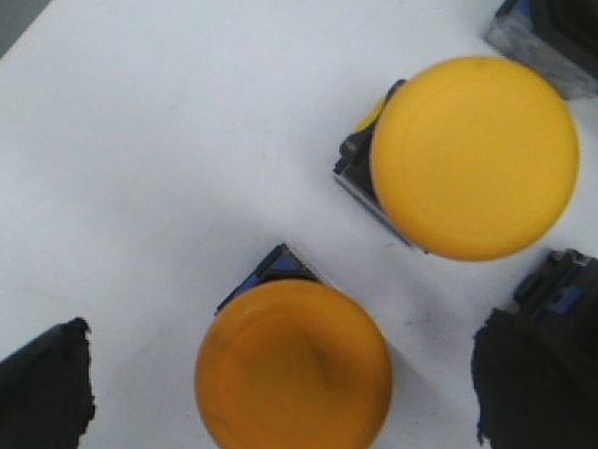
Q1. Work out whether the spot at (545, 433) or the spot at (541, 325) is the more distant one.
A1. the spot at (541, 325)

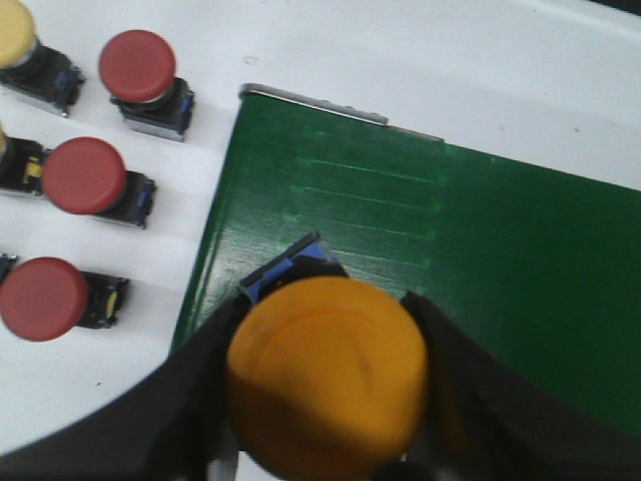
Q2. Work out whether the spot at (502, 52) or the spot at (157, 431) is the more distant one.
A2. the spot at (502, 52)

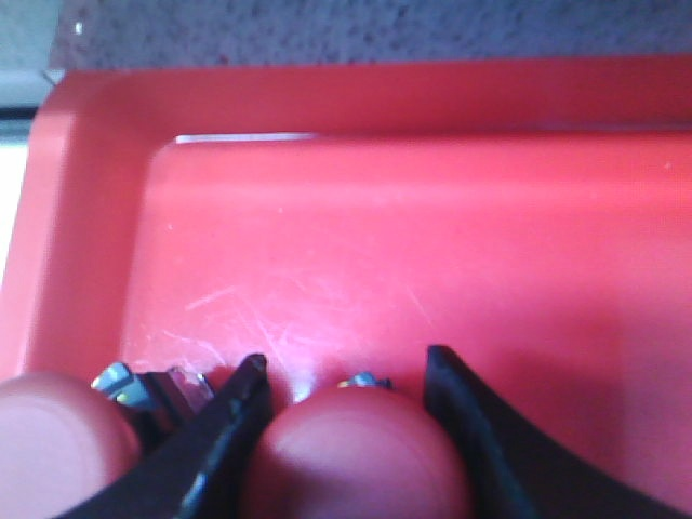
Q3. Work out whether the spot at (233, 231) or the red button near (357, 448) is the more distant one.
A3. the spot at (233, 231)

